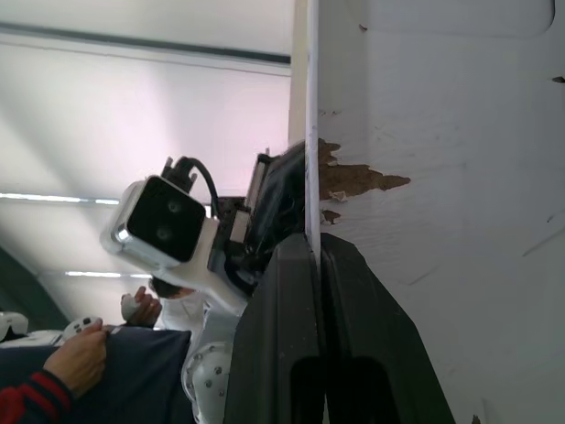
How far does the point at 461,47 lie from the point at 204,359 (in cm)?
29.5

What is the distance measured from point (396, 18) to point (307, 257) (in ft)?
0.36

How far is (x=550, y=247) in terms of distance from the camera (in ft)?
0.40

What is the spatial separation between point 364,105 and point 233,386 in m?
0.10

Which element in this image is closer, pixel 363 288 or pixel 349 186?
pixel 363 288

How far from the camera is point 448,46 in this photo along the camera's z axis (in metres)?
0.14

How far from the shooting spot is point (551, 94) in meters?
0.14

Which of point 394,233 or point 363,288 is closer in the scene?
point 363,288

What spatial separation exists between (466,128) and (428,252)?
0.05 meters

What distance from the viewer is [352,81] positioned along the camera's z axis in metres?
0.13

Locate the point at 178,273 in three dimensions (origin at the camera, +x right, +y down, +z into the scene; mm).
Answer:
(-58, 34, 201)

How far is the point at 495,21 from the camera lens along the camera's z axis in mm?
147

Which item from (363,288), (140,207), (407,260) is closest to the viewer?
(363,288)

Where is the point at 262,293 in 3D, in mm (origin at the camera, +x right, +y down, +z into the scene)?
(-4, 17, 73)

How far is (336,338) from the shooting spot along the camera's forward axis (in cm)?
6.4

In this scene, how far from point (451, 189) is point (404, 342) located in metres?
0.08

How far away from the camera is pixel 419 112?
0.13 meters

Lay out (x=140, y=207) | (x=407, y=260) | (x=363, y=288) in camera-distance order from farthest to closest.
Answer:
(x=140, y=207)
(x=407, y=260)
(x=363, y=288)

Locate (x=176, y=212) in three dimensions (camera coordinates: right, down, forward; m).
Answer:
(-0.057, 0.000, 0.194)

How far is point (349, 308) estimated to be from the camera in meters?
0.07

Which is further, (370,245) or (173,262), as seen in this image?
(173,262)

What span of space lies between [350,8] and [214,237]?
126 millimetres

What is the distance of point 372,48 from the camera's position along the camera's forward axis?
5.24 inches
